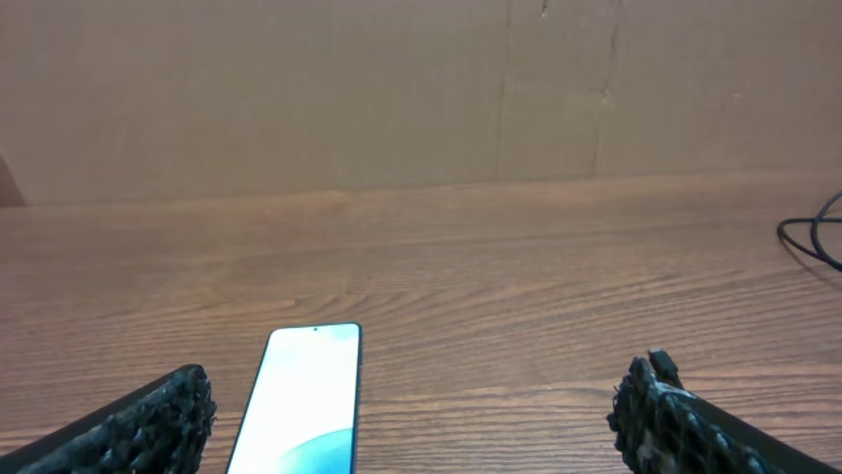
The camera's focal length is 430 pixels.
The phone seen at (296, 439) - up or down from the tool axis in the wrist image?
[A] up
[B] down

[B]

How much more forward travel do the fingers need to be level with the phone?
[A] 7.4 centimeters
[B] 11.5 centimeters
[C] 17.9 centimeters

[B]

From the wrist camera, does the phone show up left or right of the gripper?
[A] left
[B] right

[A]

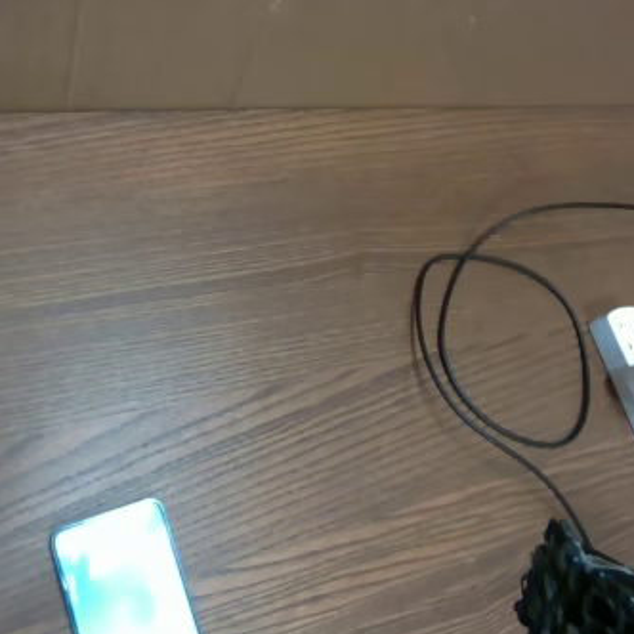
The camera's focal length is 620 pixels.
How much more forward travel do the fingers need to be level with the phone?
[A] 33.2 centimeters
[B] 16.8 centimeters
[C] 23.6 centimeters
[D] 46.6 centimeters

[C]

From the wrist camera, does the phone show up left or right of the gripper?
[A] left
[B] right

[A]

